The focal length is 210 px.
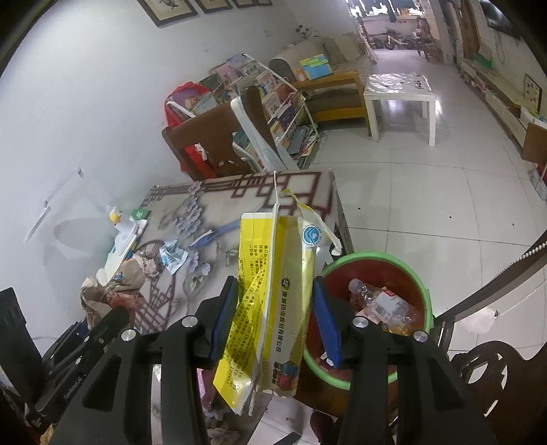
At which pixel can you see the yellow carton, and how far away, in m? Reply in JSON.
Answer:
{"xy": [274, 291], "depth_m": 0.099}

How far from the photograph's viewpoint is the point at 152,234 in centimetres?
63.6

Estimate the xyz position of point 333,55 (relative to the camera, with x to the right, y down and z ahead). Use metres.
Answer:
(0.805, -2.347, 2.007)

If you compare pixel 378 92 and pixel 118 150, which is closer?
pixel 118 150

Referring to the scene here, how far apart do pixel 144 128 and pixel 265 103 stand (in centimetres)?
78.5

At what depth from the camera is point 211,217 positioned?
0.52 meters

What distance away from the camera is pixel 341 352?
0.06 metres

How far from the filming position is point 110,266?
63.4 centimetres

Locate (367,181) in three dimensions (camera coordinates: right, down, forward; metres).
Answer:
(0.635, -0.337, 1.299)

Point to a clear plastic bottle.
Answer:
[379, 301]

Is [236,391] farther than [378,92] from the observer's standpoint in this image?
No

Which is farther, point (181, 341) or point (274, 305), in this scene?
point (274, 305)

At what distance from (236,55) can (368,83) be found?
106.2 centimetres

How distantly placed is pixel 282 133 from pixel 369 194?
69.7 cm

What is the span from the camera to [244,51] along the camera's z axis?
1.30m

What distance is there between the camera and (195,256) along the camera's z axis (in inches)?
18.28

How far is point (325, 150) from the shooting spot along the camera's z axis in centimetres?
165.5

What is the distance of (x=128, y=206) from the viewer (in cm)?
84.4

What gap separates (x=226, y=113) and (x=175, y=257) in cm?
37.7
